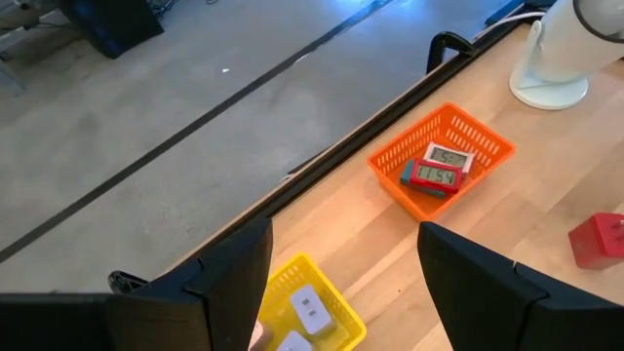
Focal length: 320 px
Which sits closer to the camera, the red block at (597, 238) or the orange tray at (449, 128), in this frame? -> The red block is closer.
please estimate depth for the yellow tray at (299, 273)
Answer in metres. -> The camera is 0.376 metres from the yellow tray at (299, 273).
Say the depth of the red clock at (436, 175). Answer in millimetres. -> Its depth is about 415 millimetres.
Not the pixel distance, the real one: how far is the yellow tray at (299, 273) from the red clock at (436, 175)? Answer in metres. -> I get 0.216 metres.
